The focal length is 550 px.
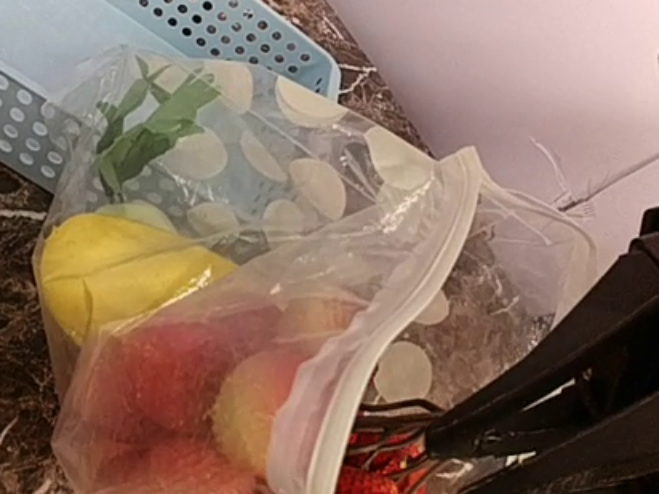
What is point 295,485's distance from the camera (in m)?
0.093

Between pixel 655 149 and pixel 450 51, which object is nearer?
pixel 655 149

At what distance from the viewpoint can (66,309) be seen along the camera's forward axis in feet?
0.580

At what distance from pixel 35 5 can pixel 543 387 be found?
0.410 metres

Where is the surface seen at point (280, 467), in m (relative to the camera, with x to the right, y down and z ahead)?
(-0.009, 0.041, 0.097)

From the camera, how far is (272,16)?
0.406m

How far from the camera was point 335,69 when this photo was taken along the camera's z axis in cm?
42.4

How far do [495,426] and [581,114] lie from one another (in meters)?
0.595

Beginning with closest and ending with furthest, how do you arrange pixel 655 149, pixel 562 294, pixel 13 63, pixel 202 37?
pixel 562 294 → pixel 13 63 → pixel 202 37 → pixel 655 149

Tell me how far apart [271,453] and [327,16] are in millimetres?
648

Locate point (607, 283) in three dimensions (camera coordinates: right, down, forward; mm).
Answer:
(77, 10, 139)

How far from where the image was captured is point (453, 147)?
733 millimetres

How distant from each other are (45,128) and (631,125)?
0.628 meters

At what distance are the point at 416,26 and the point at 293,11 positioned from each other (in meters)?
0.191

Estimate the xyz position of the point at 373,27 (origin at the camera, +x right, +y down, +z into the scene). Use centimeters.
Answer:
(6.4, -31.1, 73.8)

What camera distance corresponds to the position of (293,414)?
100mm

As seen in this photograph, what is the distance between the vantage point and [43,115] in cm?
24.3

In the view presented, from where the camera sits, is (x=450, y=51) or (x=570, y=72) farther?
(x=450, y=51)

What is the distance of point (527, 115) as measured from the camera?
665mm

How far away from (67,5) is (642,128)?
63.0cm

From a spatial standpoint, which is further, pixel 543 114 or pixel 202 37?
pixel 543 114

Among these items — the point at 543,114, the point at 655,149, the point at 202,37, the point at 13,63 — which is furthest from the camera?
the point at 543,114

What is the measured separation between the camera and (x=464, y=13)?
66.4 cm
